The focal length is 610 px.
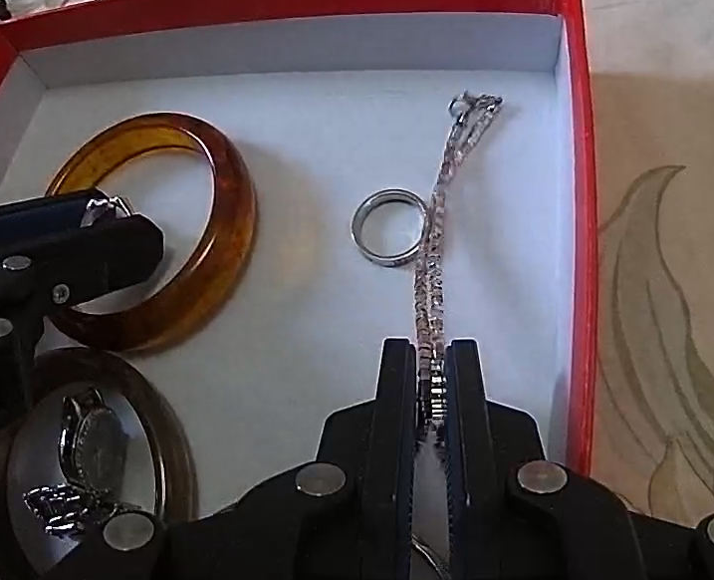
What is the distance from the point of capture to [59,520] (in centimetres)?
14.4

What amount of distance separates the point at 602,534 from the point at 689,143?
0.12 metres

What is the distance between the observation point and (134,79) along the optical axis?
7.95 inches

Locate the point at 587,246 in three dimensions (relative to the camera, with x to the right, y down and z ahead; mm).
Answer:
(42, -7, 108)

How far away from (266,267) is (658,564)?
0.405 feet

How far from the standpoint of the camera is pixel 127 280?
0.16m

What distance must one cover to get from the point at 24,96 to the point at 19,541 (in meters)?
0.16

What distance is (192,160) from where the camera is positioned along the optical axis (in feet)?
0.60

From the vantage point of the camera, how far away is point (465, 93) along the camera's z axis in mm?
168

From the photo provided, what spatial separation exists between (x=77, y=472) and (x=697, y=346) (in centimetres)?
15.0

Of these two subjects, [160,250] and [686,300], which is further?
[160,250]

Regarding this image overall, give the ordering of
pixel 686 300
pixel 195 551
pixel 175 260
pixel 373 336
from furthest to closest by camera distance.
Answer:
pixel 175 260, pixel 373 336, pixel 686 300, pixel 195 551

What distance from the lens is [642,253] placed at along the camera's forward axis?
137 millimetres

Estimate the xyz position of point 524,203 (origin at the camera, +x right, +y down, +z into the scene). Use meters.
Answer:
(0.043, -0.022, 0.152)

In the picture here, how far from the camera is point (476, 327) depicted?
0.14m

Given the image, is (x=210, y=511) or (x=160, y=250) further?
(x=160, y=250)

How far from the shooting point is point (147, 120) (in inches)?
7.17

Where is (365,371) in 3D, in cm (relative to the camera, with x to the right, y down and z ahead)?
(0.2, 1.9, 14.7)

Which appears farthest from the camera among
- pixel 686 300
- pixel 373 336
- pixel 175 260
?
pixel 175 260

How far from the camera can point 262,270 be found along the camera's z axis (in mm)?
164

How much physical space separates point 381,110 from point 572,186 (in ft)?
0.23

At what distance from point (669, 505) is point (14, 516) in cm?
16.7

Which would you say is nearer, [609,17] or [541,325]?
[541,325]
